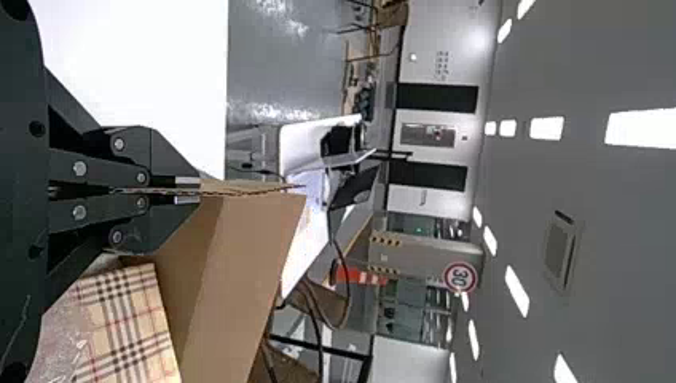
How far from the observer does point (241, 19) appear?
7.383ft

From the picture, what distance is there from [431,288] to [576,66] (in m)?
8.29

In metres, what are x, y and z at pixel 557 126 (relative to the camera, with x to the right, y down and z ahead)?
(2.655, -0.765, 4.163)

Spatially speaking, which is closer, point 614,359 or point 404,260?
point 614,359

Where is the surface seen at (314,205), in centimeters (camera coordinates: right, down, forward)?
(-9.7, 6.2, 141.1)

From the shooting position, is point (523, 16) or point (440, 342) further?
point (440, 342)

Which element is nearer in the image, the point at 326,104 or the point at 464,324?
the point at 326,104

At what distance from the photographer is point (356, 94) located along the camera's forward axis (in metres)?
4.87

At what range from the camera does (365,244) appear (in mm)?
8577

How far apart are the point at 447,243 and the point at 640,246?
568.0 cm

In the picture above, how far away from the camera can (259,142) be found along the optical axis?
2096 mm

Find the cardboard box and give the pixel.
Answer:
(251,270)

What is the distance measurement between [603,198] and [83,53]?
3.69 metres

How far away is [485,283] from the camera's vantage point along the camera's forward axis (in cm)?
687.4

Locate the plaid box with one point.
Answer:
(126,324)

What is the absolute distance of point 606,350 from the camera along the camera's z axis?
8.799ft

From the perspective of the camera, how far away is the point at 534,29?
5.56 m

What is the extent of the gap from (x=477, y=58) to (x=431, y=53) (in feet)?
3.91

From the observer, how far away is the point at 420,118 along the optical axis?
9.70m
